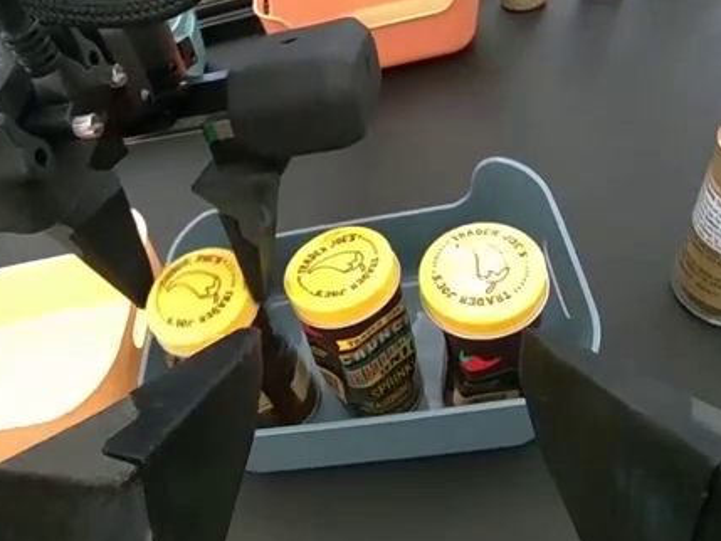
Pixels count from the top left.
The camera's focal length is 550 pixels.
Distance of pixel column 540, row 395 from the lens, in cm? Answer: About 9.9 cm.
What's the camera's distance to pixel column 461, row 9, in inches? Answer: Somewhere near 19.0 in.
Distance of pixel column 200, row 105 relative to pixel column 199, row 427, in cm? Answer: I'd say 14.1 cm.
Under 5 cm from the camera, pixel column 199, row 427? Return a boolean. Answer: false
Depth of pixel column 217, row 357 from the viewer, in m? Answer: Maybe 0.089 m.
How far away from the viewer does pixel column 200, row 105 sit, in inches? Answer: Roughly 7.3 in.
